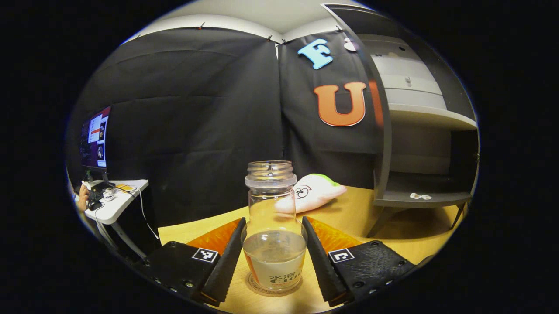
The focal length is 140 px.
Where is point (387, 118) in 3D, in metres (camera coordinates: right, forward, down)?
(0.188, 0.175, -0.078)

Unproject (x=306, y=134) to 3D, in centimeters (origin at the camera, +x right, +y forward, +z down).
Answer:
(15.7, 75.9, -14.8)

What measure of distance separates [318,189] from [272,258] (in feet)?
1.082

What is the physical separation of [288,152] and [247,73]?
0.630m

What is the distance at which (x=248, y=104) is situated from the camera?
72.0 centimetres

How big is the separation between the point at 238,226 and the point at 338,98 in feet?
2.416

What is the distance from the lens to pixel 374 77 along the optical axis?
0.172 m

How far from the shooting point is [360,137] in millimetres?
557

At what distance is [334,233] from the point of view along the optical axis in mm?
102

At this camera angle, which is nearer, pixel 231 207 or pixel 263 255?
pixel 263 255

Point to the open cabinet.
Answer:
[419,153]

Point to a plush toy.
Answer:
(312, 192)

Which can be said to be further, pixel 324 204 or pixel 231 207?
pixel 231 207

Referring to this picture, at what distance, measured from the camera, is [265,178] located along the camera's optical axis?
100 mm

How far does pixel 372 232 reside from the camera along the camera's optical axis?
0.235 m

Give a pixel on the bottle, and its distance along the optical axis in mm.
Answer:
(273, 226), 100 mm

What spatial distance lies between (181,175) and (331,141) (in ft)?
2.599

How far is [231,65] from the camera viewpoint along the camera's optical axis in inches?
24.32

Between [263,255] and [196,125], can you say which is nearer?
[263,255]

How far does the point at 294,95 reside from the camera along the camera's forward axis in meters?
0.778
